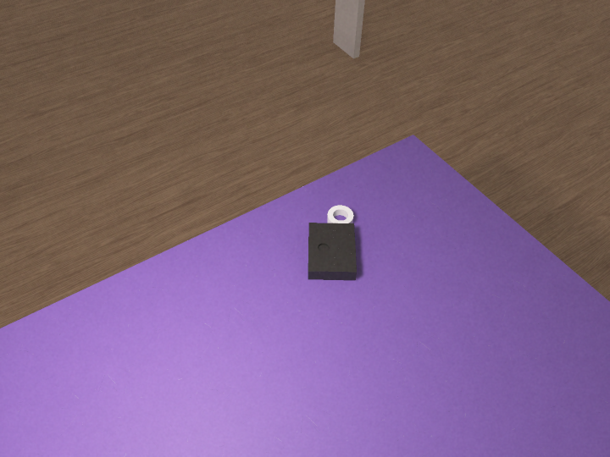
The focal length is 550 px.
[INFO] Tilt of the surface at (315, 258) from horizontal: 0 deg
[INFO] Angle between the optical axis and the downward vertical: 39 deg
